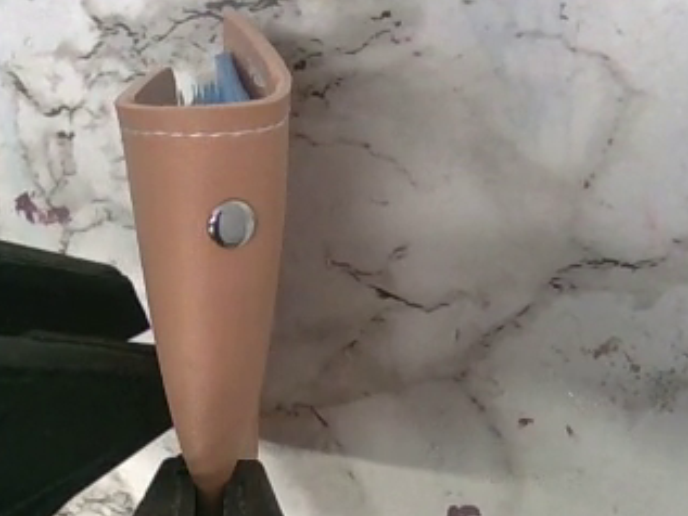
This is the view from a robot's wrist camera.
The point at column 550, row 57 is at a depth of 0.15 meters.
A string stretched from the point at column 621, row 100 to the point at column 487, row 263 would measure 0.04 meters.
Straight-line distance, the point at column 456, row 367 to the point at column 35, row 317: 0.09 meters.
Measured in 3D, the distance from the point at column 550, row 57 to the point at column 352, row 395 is 0.08 meters.
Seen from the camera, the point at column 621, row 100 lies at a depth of 0.15 meters.
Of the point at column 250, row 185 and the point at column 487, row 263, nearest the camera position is the point at column 250, row 185.
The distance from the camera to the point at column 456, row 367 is 0.18 meters.
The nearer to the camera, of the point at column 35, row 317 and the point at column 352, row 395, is the point at column 35, row 317.
